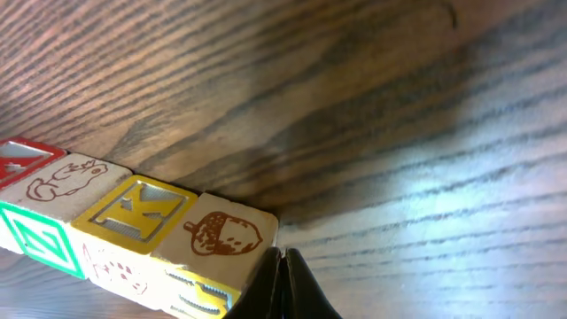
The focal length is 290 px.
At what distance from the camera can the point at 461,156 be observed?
0.238ft

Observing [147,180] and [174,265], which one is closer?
[174,265]

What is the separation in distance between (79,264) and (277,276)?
78 mm

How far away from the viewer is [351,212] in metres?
0.093

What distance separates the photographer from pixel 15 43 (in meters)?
0.094

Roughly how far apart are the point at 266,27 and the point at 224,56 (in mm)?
14

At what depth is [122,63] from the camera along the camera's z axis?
0.282ft

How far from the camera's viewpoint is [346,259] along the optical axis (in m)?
0.106

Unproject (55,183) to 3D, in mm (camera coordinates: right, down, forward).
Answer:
(-81, 9, 102)

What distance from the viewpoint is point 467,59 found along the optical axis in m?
0.060

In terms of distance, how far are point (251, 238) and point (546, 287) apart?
0.092 m

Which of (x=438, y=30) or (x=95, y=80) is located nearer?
(x=438, y=30)

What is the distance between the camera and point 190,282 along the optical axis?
85mm

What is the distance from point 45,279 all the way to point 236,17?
0.259 meters

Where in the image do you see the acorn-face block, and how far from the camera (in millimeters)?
(221, 235), 93 millimeters

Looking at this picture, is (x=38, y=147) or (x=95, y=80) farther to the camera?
(x=38, y=147)

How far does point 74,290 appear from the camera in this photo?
0.212 meters

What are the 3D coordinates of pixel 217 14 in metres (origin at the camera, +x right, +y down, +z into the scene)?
(-0.016, -0.035, 0.070)
